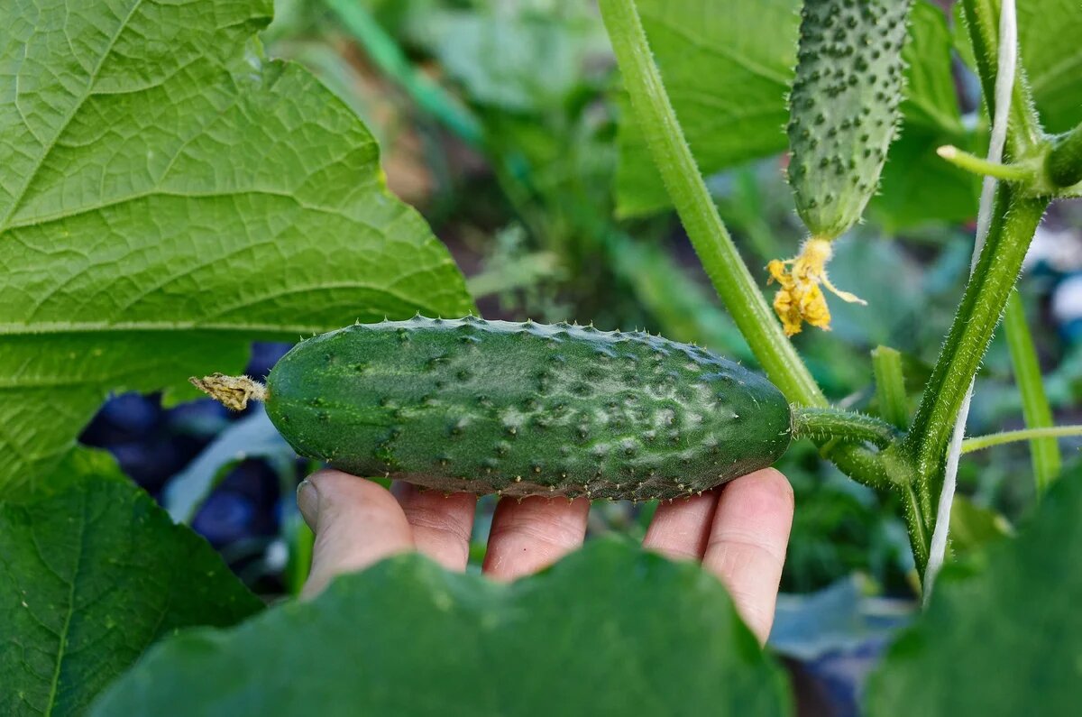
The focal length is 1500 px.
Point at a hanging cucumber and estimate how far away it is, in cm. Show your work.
Location: (521, 408)
Opposite edges: (193, 381), (790, 425)
Size in the image = sqrt((790 - 193)**2 + (425 - 381)**2) = 599 px
Physical size ~ 13.2 cm
Distance from the camera = focal length * physical size / size in the image = 1500 * 13.2 / 599 = 33.1 cm
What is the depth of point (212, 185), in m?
0.364
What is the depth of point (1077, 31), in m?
0.397
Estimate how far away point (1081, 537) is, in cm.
25.1
